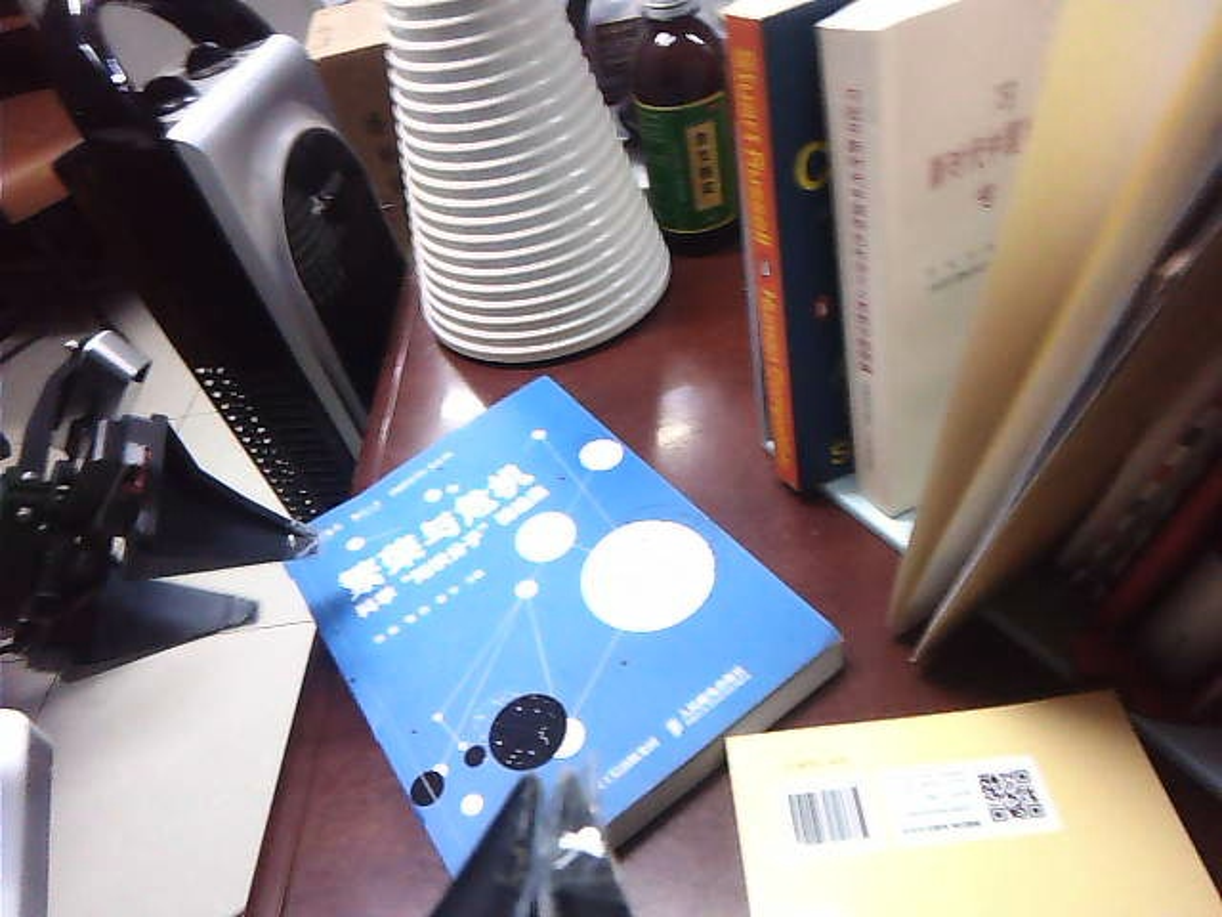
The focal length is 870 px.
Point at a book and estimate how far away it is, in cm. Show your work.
Pixel: (527, 606)
Edges: (376, 740), (713, 521)
Size in pixels = √((713 − 376)² + (740 − 521)²) = 402 px
Real size ≈ 17.5 cm
Depth = focal length × real size ÷ size in pixels = 870 × 17.5 ÷ 402 = 37.9 cm
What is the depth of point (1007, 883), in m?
0.28
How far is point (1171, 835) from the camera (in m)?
0.28
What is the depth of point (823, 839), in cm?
30.4
